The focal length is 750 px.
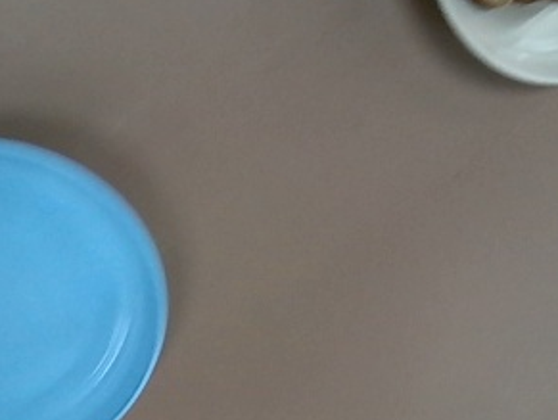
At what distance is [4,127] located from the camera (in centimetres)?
37.3

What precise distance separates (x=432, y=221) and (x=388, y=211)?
0.109 ft

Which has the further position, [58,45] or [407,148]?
[407,148]

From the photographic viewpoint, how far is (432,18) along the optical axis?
44.2cm

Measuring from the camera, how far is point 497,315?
52.7 centimetres

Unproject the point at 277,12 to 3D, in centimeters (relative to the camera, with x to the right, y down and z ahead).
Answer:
(-0.2, -10.6, 40.7)

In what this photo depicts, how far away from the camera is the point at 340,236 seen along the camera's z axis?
46.3 centimetres

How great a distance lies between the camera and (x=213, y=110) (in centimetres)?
41.1

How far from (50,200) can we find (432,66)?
0.233 m

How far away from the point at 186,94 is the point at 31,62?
3.25 inches

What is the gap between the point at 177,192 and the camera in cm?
41.7

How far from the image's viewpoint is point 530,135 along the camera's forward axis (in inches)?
19.29

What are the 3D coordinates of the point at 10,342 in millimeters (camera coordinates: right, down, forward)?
(-150, 74, 399)

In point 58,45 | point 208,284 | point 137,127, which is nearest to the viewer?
point 58,45

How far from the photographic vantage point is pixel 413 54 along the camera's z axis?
444 mm

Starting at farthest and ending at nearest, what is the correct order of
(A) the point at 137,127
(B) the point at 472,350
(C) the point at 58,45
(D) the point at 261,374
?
1. (B) the point at 472,350
2. (D) the point at 261,374
3. (A) the point at 137,127
4. (C) the point at 58,45

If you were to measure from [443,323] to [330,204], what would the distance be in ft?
0.420

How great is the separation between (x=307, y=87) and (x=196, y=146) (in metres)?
0.071

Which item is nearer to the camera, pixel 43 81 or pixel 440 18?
pixel 43 81

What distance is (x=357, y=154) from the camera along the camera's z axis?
450 millimetres

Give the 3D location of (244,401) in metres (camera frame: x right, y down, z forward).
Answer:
(-0.023, 0.125, 0.476)

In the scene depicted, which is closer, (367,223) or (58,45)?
(58,45)

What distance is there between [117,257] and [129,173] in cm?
4.7
